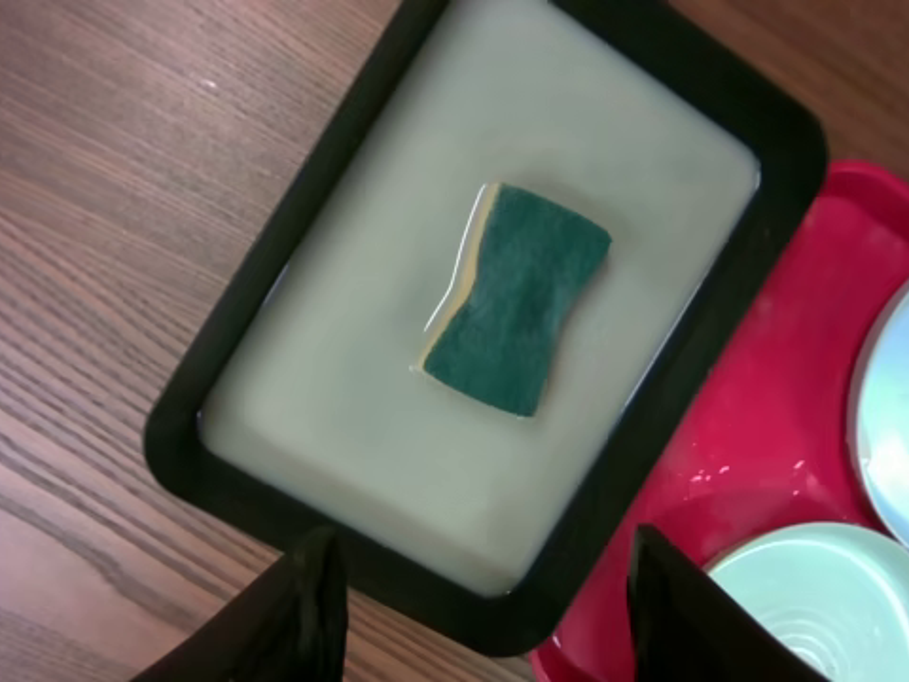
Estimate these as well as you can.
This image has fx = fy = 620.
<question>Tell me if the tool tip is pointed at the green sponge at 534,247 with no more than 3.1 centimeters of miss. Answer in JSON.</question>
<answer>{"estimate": true}</answer>
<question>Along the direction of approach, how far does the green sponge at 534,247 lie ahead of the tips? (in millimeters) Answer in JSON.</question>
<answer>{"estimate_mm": 177}</answer>
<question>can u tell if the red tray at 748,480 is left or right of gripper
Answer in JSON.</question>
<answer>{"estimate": "right"}</answer>
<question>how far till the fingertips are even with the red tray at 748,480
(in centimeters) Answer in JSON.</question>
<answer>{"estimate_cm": 17.6}</answer>
